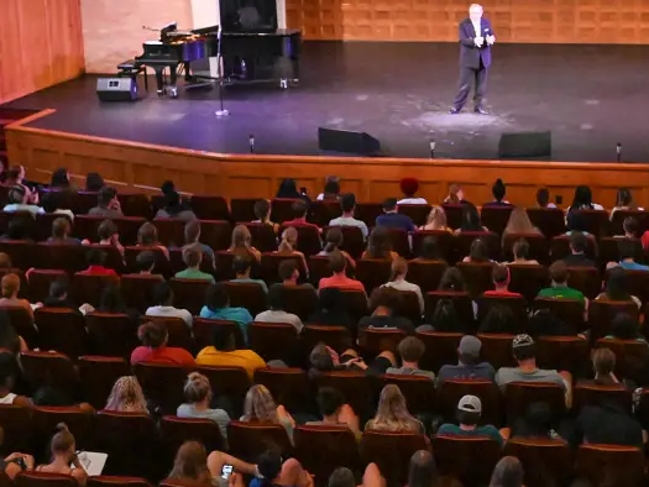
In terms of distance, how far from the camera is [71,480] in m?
5.87

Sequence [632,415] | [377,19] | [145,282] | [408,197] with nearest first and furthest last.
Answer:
[632,415], [145,282], [408,197], [377,19]

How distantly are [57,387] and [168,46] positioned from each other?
9172 mm

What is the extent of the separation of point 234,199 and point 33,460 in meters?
4.70

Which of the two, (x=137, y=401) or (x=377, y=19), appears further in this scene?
(x=377, y=19)

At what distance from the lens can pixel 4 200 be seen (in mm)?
11197

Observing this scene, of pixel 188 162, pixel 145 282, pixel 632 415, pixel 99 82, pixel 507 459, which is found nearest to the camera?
pixel 507 459

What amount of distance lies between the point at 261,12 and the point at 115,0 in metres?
3.08

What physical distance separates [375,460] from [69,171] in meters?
8.73

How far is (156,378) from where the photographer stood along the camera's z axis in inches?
281

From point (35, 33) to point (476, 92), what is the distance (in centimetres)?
616

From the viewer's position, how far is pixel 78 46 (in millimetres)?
17625

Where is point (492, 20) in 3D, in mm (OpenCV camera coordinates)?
(2677, -3547, 19567)

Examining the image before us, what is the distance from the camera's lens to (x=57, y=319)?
7850mm

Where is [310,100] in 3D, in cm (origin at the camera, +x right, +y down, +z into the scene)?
(-17, -177, 1537)

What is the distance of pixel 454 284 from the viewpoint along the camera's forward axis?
805 centimetres

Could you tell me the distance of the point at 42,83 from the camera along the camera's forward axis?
55.1ft

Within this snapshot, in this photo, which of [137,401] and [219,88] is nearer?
[137,401]

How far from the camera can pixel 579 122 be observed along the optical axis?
45.7ft

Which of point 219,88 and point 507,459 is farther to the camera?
point 219,88

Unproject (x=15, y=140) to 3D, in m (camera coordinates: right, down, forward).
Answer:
(-3.65, -1.22, 14.70)

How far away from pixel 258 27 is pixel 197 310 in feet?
32.8

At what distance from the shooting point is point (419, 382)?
6.74 metres
